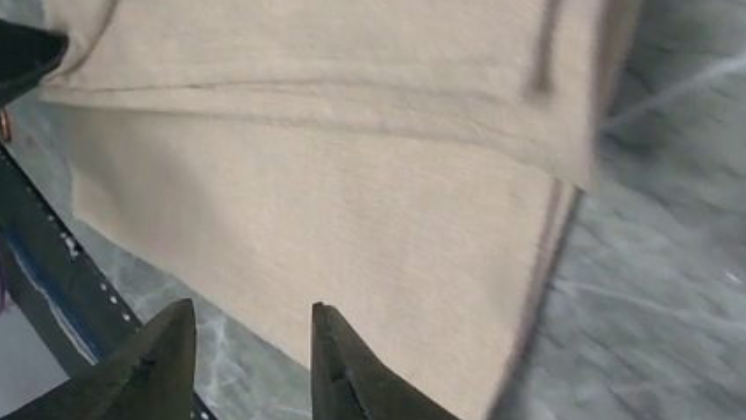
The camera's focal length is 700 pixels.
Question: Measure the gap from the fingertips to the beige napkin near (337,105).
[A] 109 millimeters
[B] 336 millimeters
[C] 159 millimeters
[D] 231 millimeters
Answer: A

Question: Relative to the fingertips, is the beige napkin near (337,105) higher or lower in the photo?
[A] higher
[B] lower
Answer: A

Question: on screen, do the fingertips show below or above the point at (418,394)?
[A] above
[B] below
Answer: A

